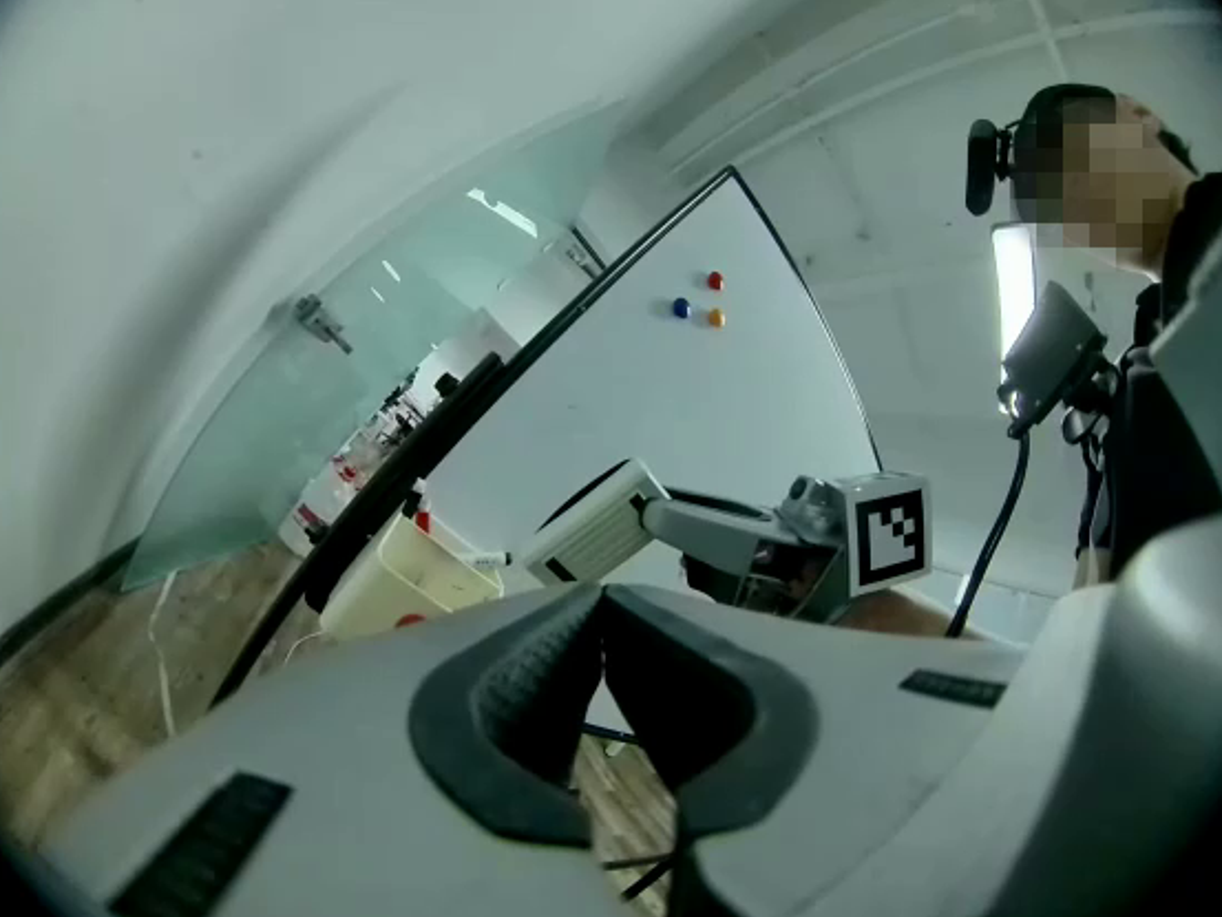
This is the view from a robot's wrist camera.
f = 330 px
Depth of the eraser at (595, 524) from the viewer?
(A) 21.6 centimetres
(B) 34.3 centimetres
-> A
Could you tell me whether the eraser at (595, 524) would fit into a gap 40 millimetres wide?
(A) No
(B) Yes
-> A
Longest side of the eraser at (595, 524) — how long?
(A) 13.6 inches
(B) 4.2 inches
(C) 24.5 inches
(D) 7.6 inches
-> B
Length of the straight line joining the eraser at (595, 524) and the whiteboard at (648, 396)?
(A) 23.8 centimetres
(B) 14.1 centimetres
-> A
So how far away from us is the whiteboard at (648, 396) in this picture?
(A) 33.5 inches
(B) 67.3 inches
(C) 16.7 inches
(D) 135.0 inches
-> C
